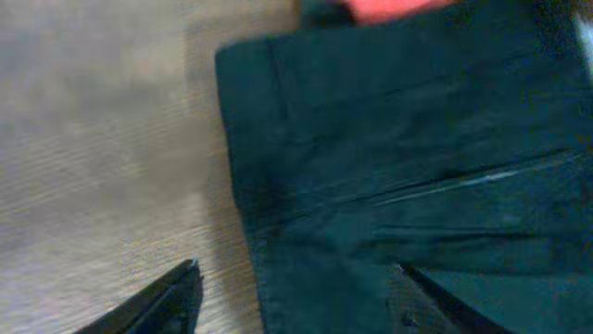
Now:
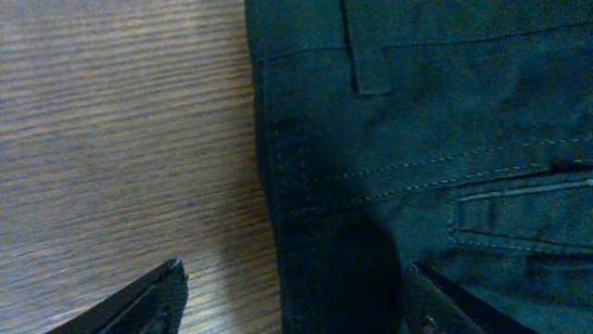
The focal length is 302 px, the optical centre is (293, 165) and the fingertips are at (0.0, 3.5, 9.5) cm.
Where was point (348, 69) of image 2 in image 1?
[285, 128]
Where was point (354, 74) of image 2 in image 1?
[289, 131]
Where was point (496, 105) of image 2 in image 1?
[393, 137]
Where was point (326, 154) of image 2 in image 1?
[276, 184]
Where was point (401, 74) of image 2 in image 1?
[323, 125]
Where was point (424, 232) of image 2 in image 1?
[353, 229]
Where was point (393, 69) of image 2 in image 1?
[316, 123]
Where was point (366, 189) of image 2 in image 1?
[307, 204]
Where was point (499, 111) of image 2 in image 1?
[397, 142]
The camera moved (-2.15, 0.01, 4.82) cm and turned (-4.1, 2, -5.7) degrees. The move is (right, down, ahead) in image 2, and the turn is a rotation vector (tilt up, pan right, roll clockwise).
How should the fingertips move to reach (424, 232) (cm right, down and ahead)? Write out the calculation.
Match in image 1: (353, 229)
Lens distortion: small
Without the rotation = (353, 229) rotated by (4.1, -2, 5.7) degrees = (336, 211)
Shift in x = 336 - 424 = -88 px
Pixels from centre = 336 - 293 = 43 px
Depth = (focal length · move right - pixels from centre · move ahead) / shift = (302 · (-2.15) - 43 · 4.82) / (-88) = (-649.3 - 207.26) / (-88) = -856.56 / (-88) = 9.7 cm
Right of the camera = (x - centre x) · depth / focal length = (424 - 293) · 9.7 / 302 = 4.2 cm
Down from the camera = (y - centre y) · depth / focal length = (232 - 165) · 9.7 / 302 = 2.2 cm
From the fingertips = (right, down, depth) - fingertips = (4.2, 2.2, 9.7) - (0.0, 3.5, 9.5) = (4.2, -1.3, 0.2) cm
Between the fingers? maybe
